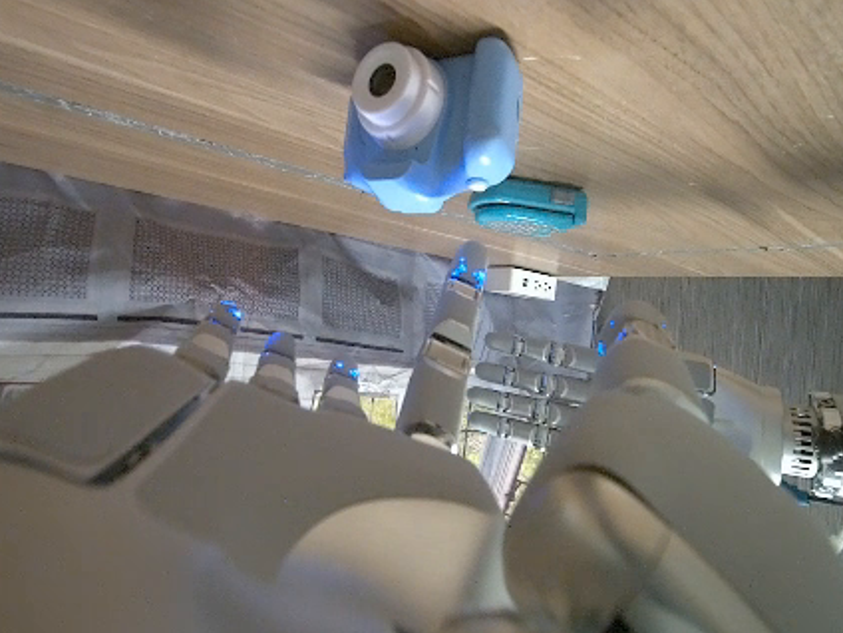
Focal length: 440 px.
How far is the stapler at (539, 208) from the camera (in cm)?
33.9
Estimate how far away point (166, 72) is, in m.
0.236
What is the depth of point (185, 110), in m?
0.281
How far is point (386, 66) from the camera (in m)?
0.175
